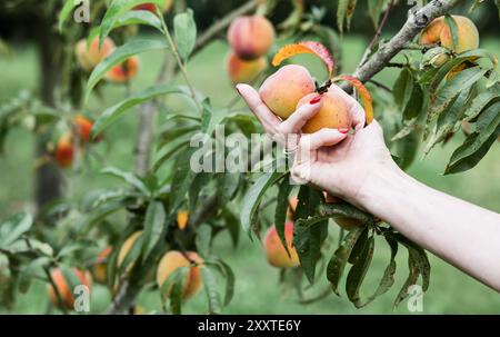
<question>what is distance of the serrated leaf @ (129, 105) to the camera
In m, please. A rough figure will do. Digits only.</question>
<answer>1.4</answer>
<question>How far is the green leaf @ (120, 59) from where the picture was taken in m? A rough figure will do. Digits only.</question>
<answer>1.4</answer>
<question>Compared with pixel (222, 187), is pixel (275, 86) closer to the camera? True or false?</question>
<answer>true</answer>
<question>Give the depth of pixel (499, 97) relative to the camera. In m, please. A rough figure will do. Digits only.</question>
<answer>1.2</answer>
